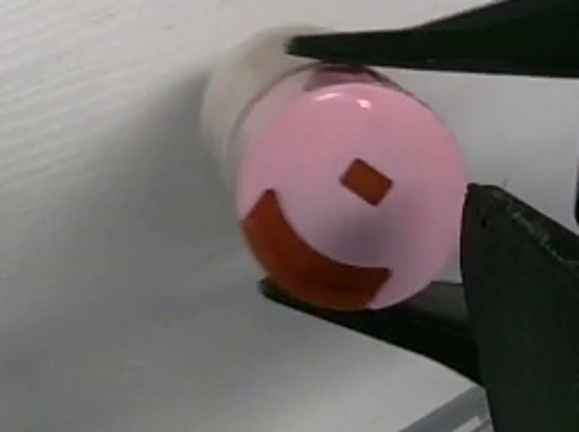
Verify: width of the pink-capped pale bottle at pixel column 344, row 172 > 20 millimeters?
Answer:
Yes
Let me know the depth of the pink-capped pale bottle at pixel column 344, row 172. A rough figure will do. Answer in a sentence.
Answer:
From where the picture was taken, the pink-capped pale bottle at pixel column 344, row 172 is about 18 centimeters away.
